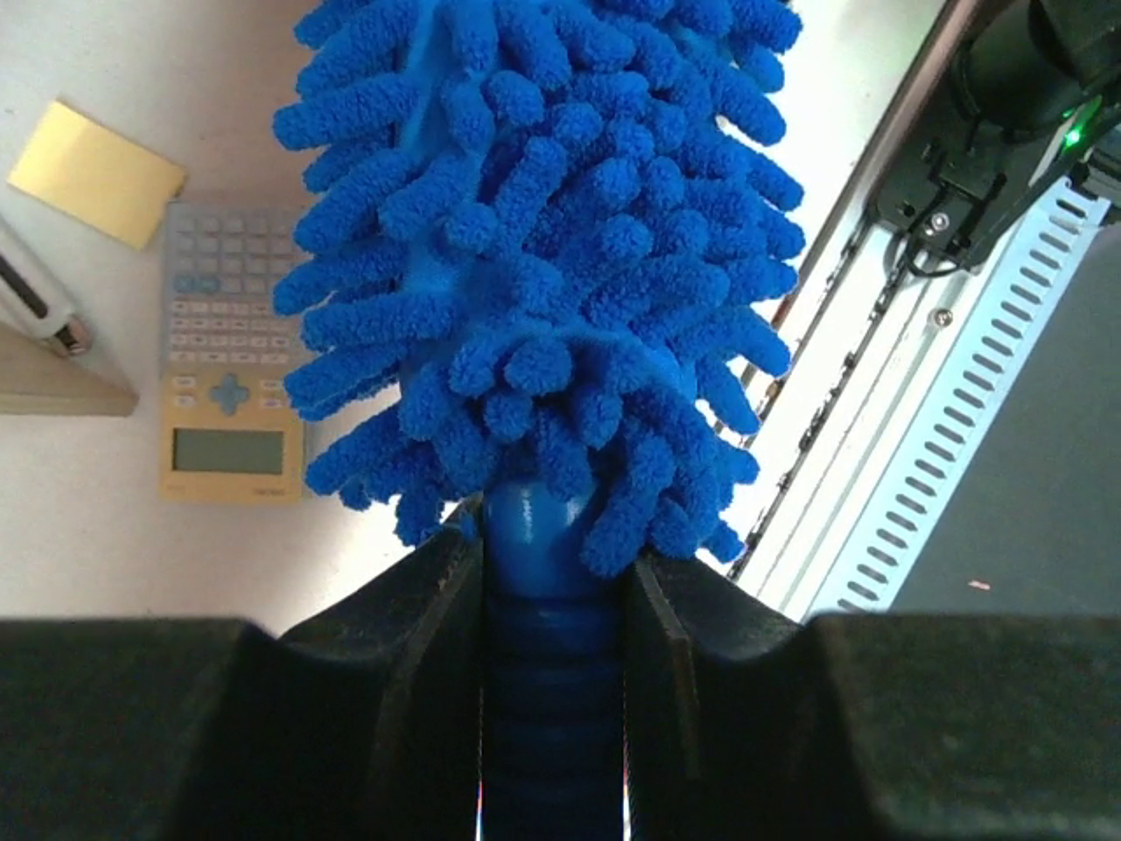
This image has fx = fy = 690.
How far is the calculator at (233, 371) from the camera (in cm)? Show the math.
True span ~ 15.8 cm
Endpoints: (232, 503), (236, 207)
Span in the image = sqrt((236 - 232)**2 + (503 - 207)**2) = 296 px
Distance from the camera = focal length * true span / span in the image = 690 * 15.8 / 296 = 36.8 cm
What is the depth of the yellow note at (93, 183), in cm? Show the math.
True span ~ 5.2 cm
Endpoints: (75, 218), (119, 135)
Span in the image = sqrt((119 - 75)**2 + (218 - 135)**2) = 94 px
Distance from the camera = focal length * true span / span in the image = 690 * 5.2 / 94 = 38.2 cm
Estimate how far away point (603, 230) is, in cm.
10.4
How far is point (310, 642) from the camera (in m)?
0.072
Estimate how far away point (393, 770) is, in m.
0.058
